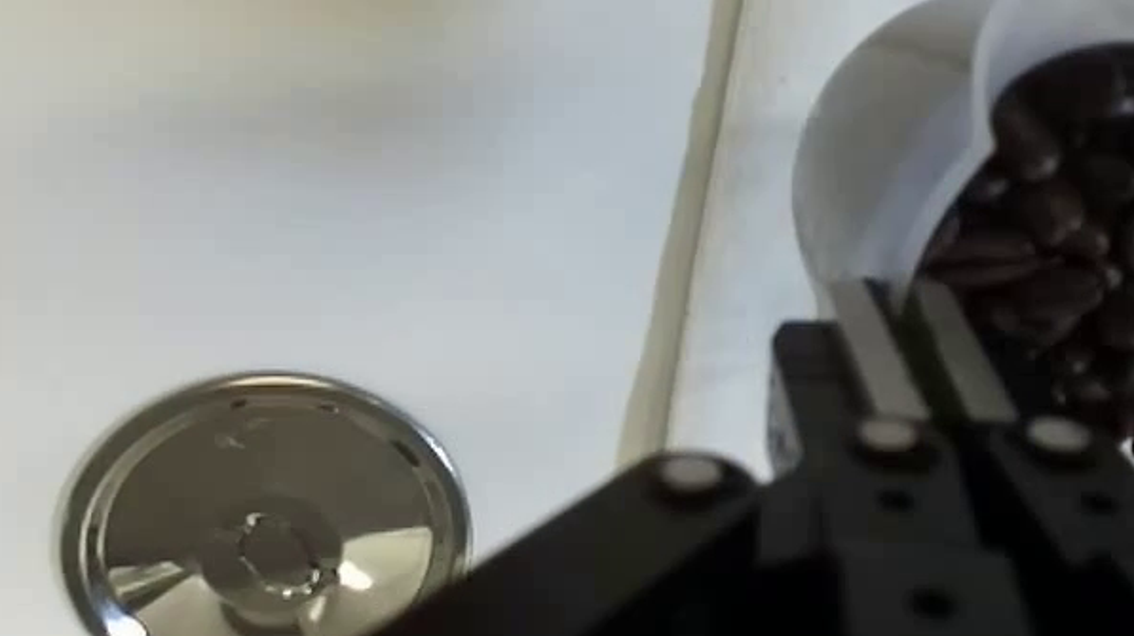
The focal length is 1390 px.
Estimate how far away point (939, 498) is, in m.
0.119
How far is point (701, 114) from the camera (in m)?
0.320
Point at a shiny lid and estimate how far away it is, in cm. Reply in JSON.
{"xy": [266, 521], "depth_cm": 33.4}
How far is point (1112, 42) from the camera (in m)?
0.190
